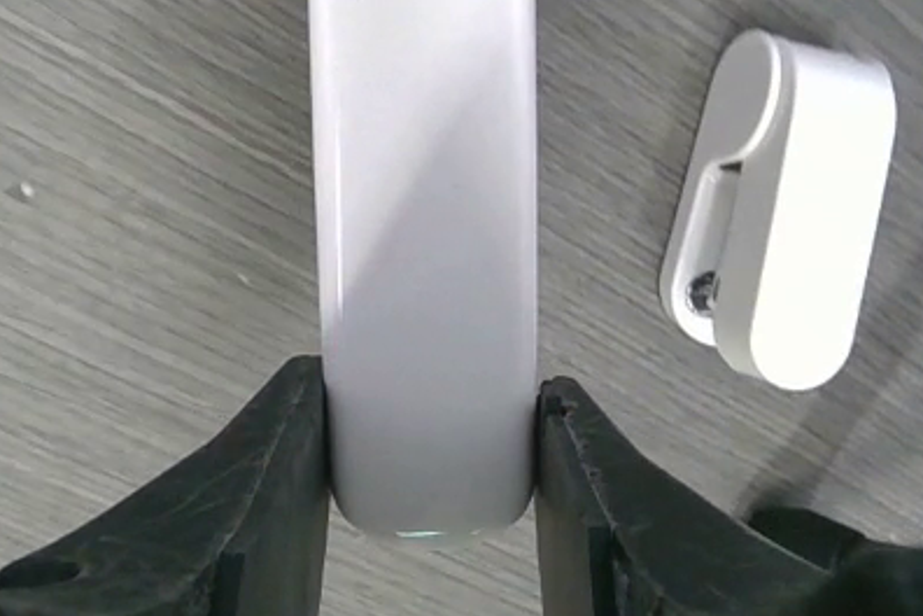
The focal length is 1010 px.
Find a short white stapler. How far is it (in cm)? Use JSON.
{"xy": [781, 213], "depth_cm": 18.5}
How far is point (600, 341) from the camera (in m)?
0.23
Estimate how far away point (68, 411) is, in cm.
20.7
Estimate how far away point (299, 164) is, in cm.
20.1
